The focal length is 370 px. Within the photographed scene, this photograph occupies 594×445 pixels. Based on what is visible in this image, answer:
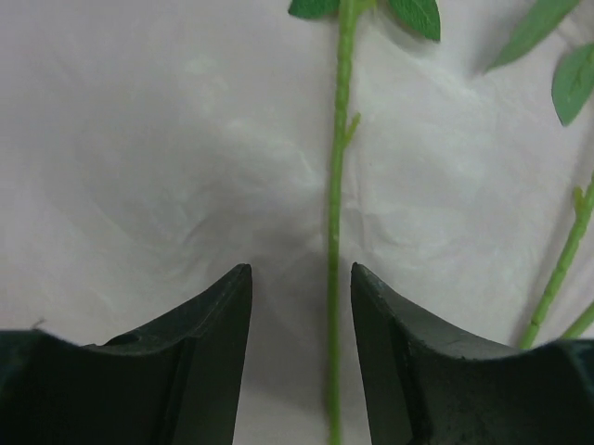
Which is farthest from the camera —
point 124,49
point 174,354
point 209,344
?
point 124,49

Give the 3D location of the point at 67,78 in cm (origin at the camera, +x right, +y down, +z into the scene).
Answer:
(-9.7, -6.1, 14.7)

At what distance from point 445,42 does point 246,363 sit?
0.536 ft

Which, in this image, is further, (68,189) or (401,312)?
(68,189)

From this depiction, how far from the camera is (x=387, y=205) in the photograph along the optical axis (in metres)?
0.16

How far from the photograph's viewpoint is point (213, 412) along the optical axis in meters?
0.09

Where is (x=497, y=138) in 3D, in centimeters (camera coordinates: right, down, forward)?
(8.4, -3.9, 15.7)

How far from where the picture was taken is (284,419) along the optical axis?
167mm

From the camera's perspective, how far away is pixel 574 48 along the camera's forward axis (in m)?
0.15

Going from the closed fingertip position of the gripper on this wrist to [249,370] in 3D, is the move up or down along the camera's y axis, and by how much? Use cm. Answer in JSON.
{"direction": "down", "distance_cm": 4.6}

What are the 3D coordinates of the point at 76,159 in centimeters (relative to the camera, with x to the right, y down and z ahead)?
(-9.5, -2.9, 15.1)

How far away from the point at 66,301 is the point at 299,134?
0.12 metres

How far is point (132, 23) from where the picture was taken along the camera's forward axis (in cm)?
14.5

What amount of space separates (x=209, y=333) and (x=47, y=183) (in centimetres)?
11.9

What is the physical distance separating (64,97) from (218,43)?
0.220ft

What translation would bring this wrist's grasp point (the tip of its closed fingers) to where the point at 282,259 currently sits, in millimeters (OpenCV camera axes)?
(-8, -4, 10)

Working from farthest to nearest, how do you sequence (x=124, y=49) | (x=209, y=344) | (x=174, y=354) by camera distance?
1. (x=124, y=49)
2. (x=209, y=344)
3. (x=174, y=354)

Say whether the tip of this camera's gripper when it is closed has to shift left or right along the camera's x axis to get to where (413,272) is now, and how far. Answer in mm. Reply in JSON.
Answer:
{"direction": "right", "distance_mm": 50}

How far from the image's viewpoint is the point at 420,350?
0.06 metres

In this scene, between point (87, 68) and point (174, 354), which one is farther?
point (87, 68)

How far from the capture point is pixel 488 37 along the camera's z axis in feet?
0.50

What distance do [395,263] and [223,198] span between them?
8.0 centimetres

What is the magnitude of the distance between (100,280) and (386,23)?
6.42 inches

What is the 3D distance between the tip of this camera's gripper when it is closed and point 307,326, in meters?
0.03

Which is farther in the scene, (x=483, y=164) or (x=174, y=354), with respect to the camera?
(x=483, y=164)

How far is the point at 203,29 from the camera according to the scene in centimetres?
14.7

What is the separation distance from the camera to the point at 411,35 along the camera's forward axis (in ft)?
0.49
